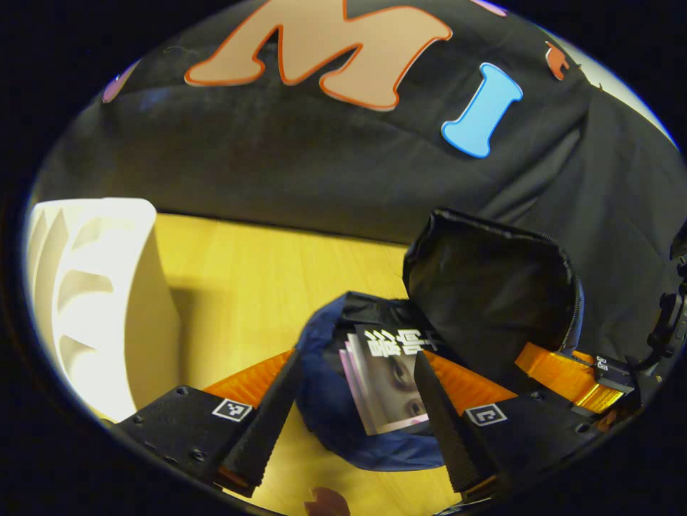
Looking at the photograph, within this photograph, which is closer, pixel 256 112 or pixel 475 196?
pixel 256 112

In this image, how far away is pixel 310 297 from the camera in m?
0.43

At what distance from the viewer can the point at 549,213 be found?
1.751ft

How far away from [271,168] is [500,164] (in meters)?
0.55

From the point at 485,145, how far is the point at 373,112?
293mm

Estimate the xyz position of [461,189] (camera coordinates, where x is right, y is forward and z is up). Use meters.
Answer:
(0.291, 0.491, 0.195)

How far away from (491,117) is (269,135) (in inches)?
18.10

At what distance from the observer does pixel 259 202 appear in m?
0.40

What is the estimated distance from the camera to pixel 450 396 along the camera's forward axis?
7.8 centimetres

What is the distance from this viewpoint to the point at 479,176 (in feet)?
1.53

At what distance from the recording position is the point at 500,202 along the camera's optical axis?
0.55 meters

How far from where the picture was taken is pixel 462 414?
0.199 feet

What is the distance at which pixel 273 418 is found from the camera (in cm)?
7.4

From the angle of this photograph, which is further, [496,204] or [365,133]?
[496,204]

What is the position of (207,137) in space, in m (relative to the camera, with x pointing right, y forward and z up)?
(-0.214, 0.262, 0.208)

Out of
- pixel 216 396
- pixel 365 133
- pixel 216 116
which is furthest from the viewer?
pixel 365 133

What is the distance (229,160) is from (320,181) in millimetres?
170
